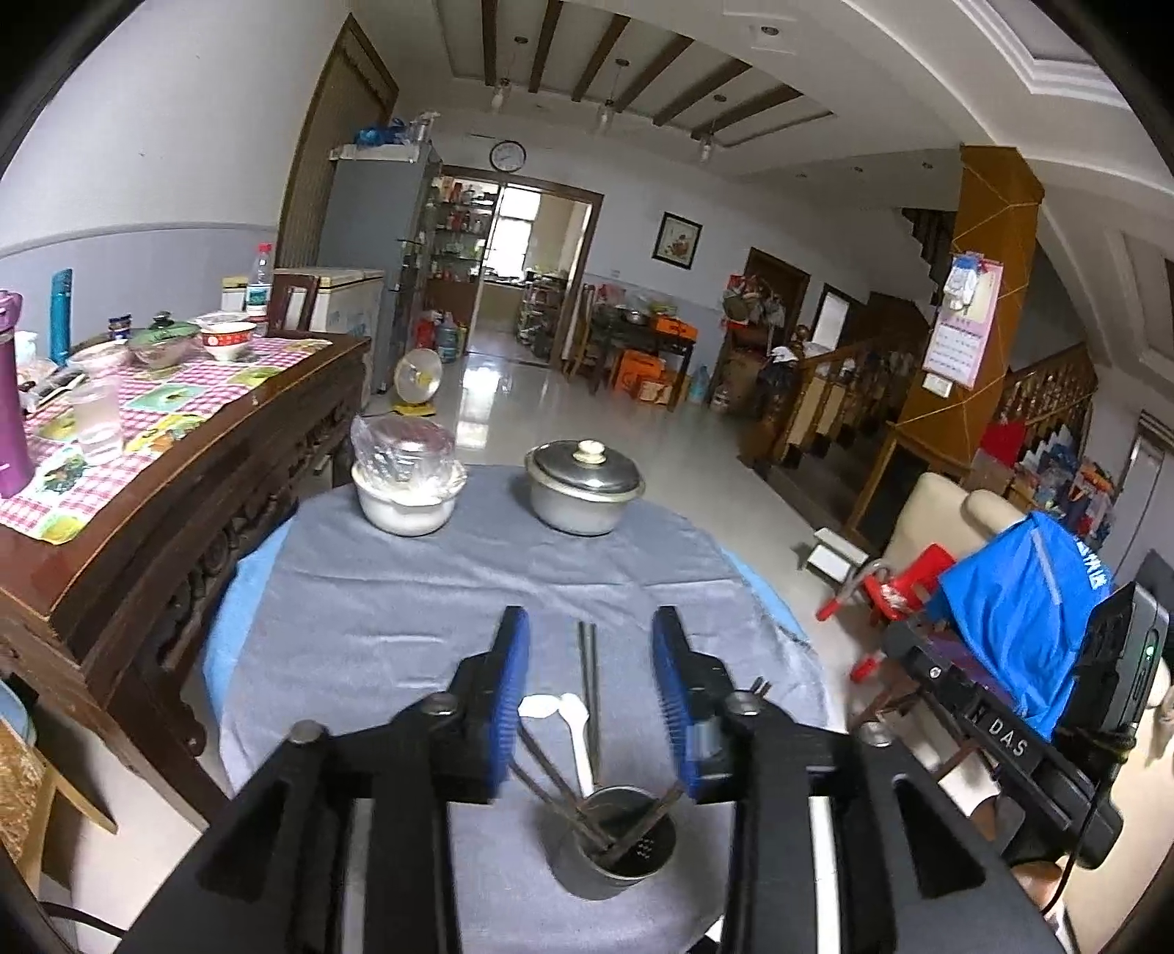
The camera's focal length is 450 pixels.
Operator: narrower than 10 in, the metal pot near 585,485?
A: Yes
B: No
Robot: A
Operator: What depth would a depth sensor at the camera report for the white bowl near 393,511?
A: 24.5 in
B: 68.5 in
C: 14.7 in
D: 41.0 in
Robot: A
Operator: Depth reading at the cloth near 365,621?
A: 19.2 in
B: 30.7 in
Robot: A
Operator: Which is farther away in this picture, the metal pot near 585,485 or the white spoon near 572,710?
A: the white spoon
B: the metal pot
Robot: B
